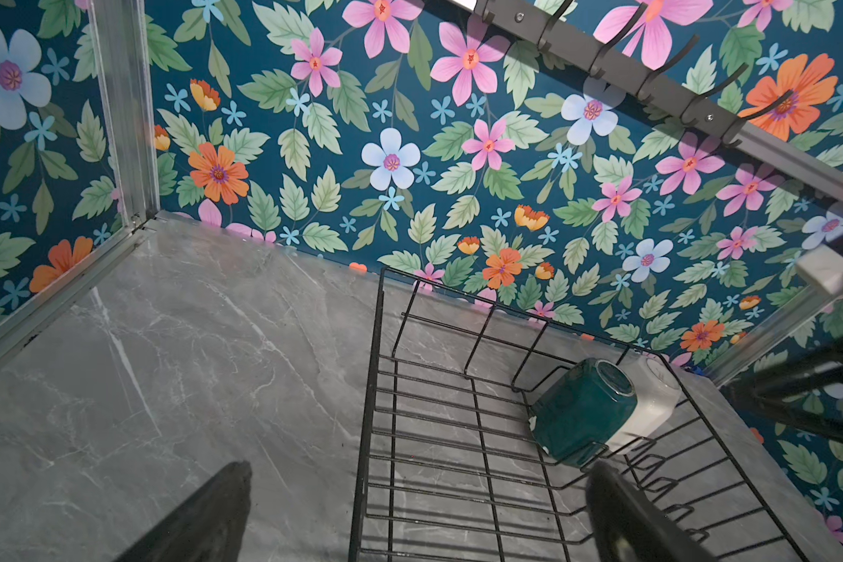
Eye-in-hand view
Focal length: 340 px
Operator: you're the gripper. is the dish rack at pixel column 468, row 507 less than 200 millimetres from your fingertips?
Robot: No
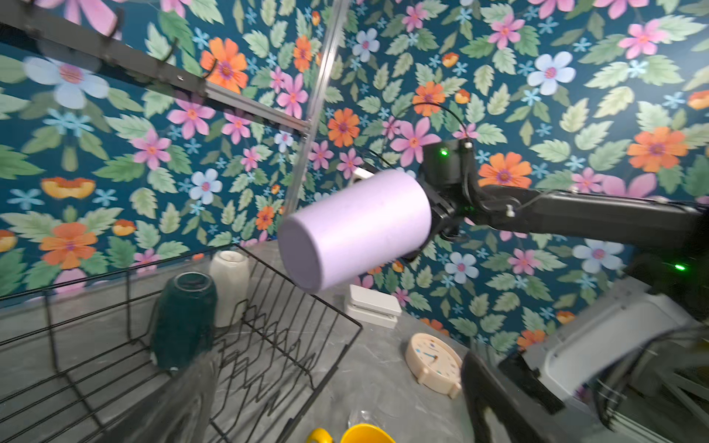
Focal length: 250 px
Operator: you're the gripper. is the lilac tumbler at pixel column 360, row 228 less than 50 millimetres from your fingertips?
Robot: No
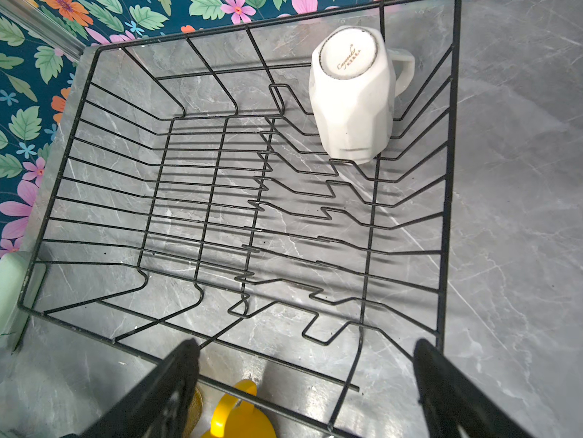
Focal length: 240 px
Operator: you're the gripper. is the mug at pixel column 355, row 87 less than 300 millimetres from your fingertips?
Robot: Yes
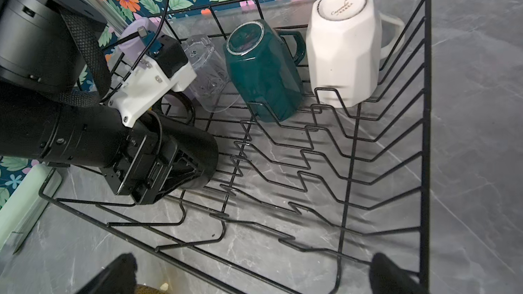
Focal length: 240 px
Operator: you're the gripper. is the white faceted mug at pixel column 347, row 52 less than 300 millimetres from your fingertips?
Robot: Yes
